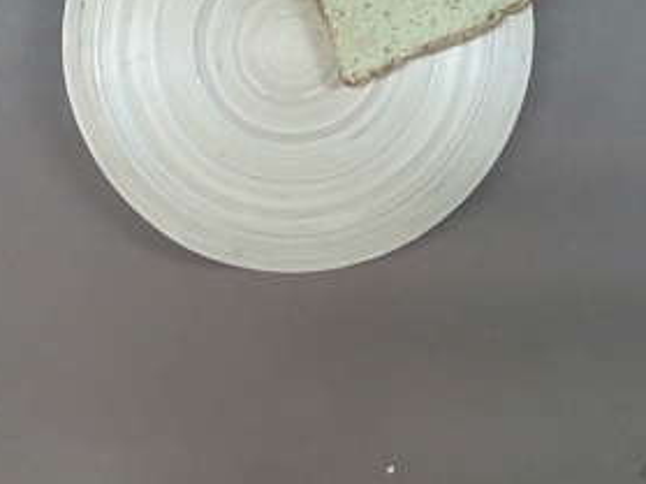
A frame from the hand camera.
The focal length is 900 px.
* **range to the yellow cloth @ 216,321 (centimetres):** No yellow cloth in view
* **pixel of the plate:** 218,96
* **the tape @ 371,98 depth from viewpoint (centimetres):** Not visible
